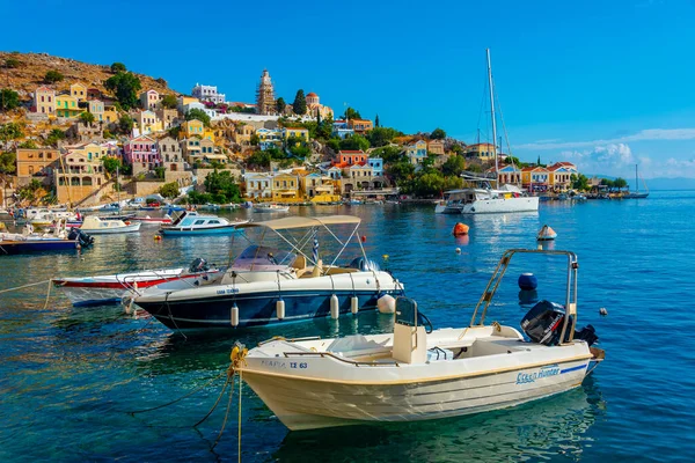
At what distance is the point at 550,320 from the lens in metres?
11.8

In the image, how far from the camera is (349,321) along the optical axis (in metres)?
18.1

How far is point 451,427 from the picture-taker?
1009 cm

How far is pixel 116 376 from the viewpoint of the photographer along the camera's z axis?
43.4 feet

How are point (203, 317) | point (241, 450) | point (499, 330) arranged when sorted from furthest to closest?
point (203, 317) > point (499, 330) > point (241, 450)

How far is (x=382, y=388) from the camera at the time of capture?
938 cm

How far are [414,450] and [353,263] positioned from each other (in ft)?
37.3

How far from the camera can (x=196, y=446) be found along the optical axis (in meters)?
9.61

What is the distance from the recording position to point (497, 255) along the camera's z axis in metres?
35.4

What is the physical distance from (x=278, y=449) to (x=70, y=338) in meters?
10.5

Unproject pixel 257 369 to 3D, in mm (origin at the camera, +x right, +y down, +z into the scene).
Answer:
(-1570, 2420, 9445)

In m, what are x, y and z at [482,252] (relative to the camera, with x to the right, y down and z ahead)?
(9.18, 1.46, 36.75)

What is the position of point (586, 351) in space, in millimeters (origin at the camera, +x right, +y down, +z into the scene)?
(5023, 2518, 11344)

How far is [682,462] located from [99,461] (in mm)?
9761

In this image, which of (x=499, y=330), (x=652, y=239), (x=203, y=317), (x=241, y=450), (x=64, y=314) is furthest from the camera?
(x=652, y=239)

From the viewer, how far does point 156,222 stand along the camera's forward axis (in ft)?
216

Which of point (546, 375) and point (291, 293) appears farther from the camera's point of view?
point (291, 293)

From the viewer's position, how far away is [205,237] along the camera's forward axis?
167ft

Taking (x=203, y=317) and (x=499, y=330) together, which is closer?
(x=499, y=330)

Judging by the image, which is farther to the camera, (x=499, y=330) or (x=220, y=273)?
(x=220, y=273)

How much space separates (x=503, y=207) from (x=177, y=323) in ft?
224

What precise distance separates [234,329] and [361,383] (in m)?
8.29

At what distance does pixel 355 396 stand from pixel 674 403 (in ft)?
23.0
